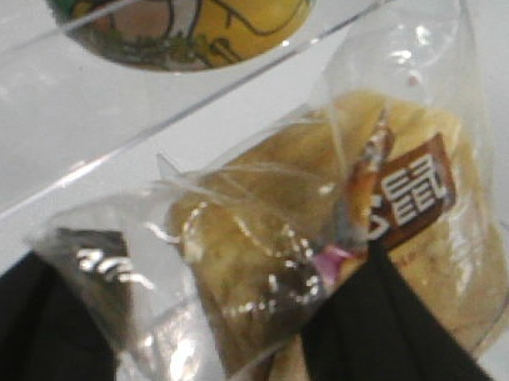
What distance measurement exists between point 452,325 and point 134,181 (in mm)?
253

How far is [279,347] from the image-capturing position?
0.104 meters

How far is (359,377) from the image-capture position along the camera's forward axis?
8.2 centimetres

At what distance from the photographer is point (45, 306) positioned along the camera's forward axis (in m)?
0.094

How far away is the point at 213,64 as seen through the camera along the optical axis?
126mm

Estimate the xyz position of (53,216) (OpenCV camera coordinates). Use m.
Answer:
(-0.109, 0.014, 0.330)

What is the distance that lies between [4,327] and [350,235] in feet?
0.190

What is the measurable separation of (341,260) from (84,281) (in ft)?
0.136

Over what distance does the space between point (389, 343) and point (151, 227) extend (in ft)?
0.135

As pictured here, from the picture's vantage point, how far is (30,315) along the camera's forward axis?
3.49 inches

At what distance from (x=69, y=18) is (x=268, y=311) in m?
0.071

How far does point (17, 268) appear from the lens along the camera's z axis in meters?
0.097

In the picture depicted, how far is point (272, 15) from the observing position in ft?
0.403

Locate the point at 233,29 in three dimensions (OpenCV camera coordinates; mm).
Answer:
(-4, -32, 120)

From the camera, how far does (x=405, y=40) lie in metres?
0.163

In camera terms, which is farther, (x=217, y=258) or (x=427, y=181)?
(x=427, y=181)

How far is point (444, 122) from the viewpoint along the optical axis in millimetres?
135

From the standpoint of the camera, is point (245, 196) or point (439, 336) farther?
point (245, 196)

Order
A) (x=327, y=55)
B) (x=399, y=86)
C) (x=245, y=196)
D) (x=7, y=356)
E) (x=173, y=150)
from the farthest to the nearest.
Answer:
1. (x=327, y=55)
2. (x=173, y=150)
3. (x=399, y=86)
4. (x=245, y=196)
5. (x=7, y=356)

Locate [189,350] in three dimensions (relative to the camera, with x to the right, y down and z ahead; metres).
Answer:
(-0.010, 0.025, 0.098)

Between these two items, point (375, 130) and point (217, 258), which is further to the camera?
point (375, 130)

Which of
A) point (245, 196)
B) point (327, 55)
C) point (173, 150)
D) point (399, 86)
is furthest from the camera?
point (327, 55)
